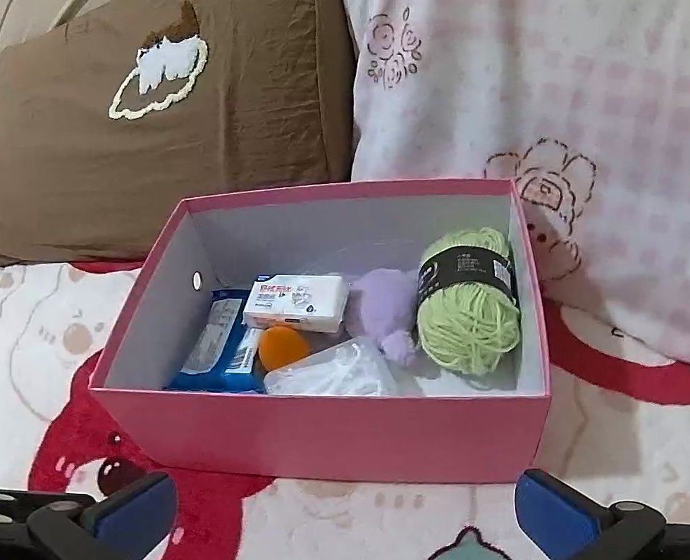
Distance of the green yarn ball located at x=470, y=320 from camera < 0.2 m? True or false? false
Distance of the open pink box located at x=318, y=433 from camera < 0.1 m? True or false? false
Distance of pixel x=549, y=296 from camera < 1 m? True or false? true
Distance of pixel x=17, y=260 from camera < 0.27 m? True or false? false
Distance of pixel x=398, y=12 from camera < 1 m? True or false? true
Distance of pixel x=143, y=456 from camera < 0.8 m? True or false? true
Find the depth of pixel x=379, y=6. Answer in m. 0.404
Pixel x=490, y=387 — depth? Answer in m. 0.376
